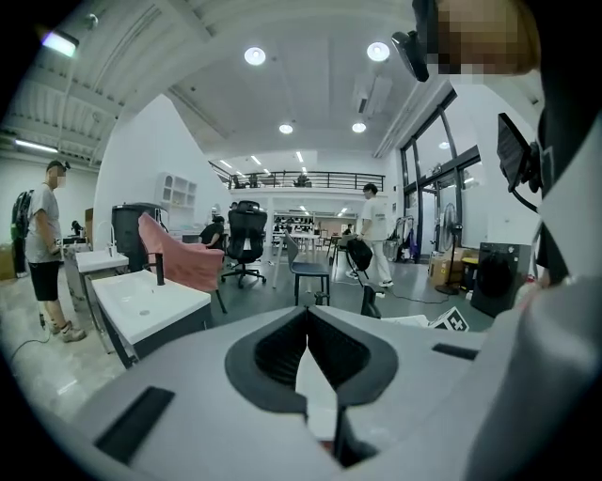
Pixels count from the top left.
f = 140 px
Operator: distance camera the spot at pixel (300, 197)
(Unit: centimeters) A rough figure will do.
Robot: It's roughly 610 cm from the lens.
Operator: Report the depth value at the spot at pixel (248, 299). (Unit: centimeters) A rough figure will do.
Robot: Roughly 147 cm.
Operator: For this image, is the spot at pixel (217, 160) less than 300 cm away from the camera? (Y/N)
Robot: N
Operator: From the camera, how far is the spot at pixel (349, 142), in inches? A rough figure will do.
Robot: Close to 221 in.
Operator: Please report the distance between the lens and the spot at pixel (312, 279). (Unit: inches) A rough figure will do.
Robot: The depth is 91 in.
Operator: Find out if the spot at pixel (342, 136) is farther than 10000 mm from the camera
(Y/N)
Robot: N
